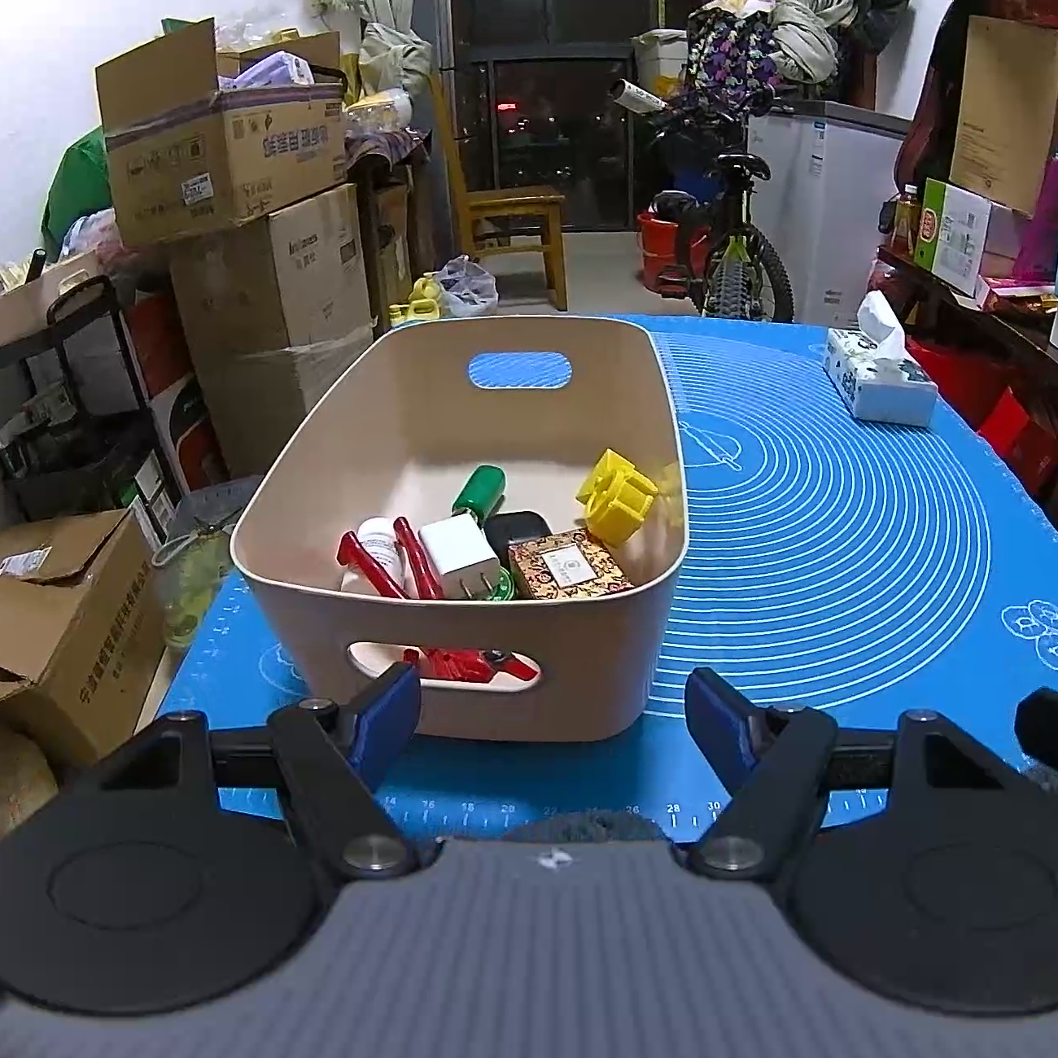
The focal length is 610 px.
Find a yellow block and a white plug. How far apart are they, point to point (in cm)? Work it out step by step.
Yellow block: at (616, 505), depth ≈ 33.9 cm
White plug: at (460, 558), depth ≈ 34.0 cm
Difference across the image ≈ 9.3 cm
Depth difference = 34.0 - 33.9 = 0.1 cm
Straight-line distance = √(difference across the image² + depth difference²) = √(9.3² + 0.1²) = 9.3 cm
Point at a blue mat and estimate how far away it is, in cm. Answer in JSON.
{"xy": [839, 570], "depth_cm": 39.0}
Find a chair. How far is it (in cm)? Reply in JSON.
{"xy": [518, 198], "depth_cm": 186.2}
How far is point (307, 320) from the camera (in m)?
1.03
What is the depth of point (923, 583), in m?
0.38
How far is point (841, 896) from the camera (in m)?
0.05
